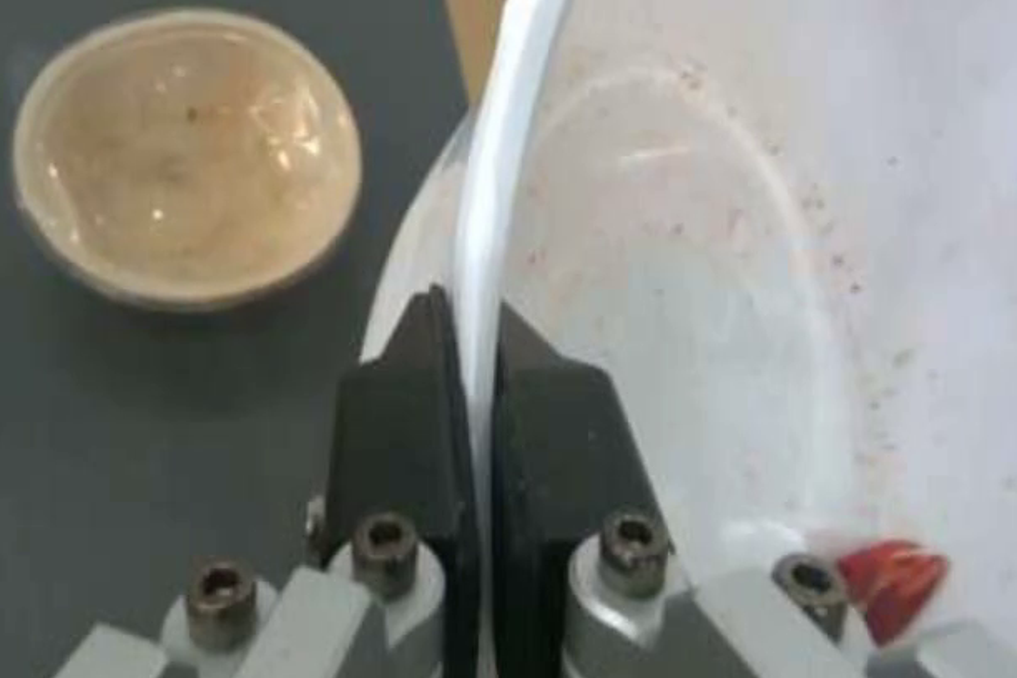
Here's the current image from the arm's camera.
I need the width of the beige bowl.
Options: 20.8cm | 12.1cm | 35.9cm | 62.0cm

20.8cm

